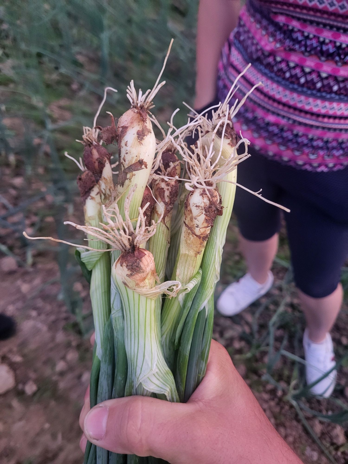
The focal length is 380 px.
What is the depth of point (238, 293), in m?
0.98
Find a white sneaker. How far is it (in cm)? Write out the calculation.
Position in the image: (319, 364)
Edge pixels: (306, 329), (324, 397)
Size in pixels = √((324 - 306)² + (397 - 329)²) = 70 px
True size ≈ 16.0 cm
Depth = focal length × true size / size in pixels = 380 × 16.0 / 70 = 86.9 cm
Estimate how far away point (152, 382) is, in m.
0.43
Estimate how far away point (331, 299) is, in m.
0.75
